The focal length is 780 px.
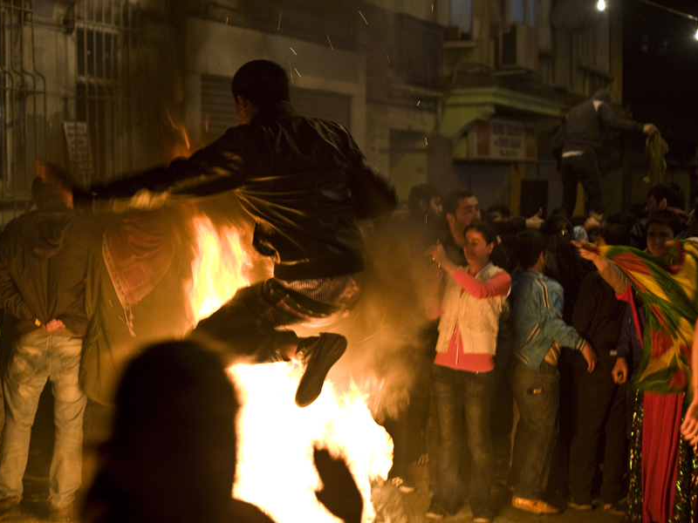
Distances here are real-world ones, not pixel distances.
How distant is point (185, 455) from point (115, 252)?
1433mm

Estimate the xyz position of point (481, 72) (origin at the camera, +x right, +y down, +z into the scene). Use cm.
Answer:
(250, -357, 1485)

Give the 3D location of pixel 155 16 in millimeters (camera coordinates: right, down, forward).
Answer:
(-1711, -2167, 6923)

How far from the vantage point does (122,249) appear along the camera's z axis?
524 cm

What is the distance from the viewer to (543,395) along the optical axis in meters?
5.46

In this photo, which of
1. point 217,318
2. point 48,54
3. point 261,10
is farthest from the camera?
point 261,10

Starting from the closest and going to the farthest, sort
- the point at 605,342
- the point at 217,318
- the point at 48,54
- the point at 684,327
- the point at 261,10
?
the point at 217,318 < the point at 684,327 < the point at 605,342 < the point at 48,54 < the point at 261,10

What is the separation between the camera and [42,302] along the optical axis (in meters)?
5.18

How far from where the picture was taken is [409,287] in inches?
223

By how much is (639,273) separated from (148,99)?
164 inches

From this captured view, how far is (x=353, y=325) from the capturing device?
4.30m

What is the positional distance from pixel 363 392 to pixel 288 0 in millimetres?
4964

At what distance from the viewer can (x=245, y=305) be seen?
3883 millimetres

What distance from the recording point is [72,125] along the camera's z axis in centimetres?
688

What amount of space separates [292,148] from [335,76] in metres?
6.02

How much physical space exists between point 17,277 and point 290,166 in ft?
8.14

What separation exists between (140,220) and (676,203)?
4.78m

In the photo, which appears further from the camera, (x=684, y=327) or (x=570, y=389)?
(x=570, y=389)

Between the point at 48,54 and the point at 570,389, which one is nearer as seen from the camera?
the point at 570,389

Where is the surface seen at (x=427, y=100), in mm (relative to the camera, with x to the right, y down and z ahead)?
(1353, -2791, 13610)

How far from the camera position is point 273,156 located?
12.0ft

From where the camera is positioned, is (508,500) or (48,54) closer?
(508,500)

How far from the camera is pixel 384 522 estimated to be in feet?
16.5
